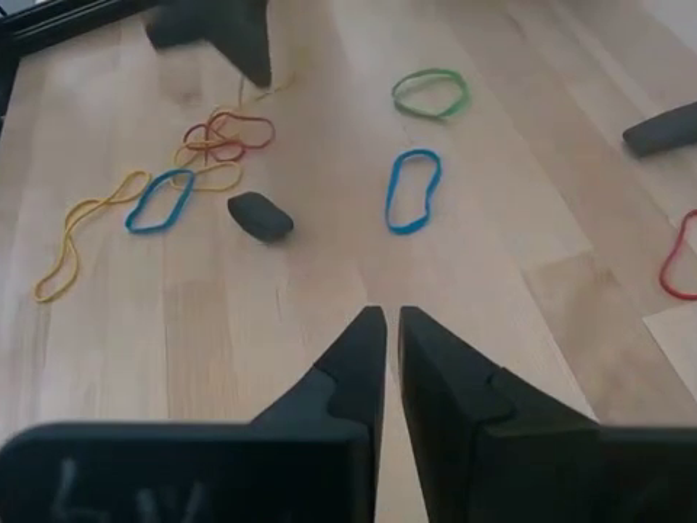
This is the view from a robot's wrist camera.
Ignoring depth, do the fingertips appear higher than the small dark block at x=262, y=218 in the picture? Nope.
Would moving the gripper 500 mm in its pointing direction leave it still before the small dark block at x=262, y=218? nope
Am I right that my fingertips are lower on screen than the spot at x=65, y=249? Yep.
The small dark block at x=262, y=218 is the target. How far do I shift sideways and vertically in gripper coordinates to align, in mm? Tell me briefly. Move 67 mm to the left and 34 mm down.
